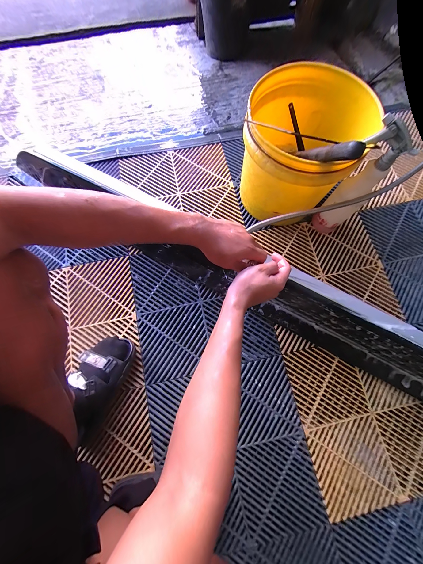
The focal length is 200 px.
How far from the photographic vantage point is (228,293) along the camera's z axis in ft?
1.159

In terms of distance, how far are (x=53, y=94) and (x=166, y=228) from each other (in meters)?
1.211

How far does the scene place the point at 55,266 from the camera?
2.083 ft

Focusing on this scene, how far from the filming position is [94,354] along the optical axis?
536 mm

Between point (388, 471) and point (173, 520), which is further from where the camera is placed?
point (388, 471)

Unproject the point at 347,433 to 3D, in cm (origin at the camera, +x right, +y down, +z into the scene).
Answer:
(36.5, 40.5, 53.6)

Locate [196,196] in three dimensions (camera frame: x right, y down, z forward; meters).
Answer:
(-0.054, -0.303, 0.708)

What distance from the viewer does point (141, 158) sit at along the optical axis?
75.6 cm

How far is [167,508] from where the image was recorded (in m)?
0.189

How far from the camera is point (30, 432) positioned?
234 mm

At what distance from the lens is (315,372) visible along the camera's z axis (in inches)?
22.53

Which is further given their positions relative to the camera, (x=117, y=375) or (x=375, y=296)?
(x=375, y=296)

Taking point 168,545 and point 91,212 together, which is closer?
point 168,545

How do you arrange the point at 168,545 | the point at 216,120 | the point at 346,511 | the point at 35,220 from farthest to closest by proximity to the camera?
the point at 216,120, the point at 346,511, the point at 35,220, the point at 168,545

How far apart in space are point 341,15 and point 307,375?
175.8 cm

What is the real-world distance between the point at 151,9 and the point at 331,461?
2423mm

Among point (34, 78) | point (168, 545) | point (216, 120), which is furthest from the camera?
point (34, 78)

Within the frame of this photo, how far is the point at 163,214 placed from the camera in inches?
12.03

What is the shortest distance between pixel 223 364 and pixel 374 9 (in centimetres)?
172.7

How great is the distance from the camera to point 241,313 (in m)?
0.331

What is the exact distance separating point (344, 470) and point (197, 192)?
91.5 centimetres

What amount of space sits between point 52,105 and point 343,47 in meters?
1.415

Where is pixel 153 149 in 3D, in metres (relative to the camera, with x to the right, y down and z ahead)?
(-0.223, -0.507, 0.766)
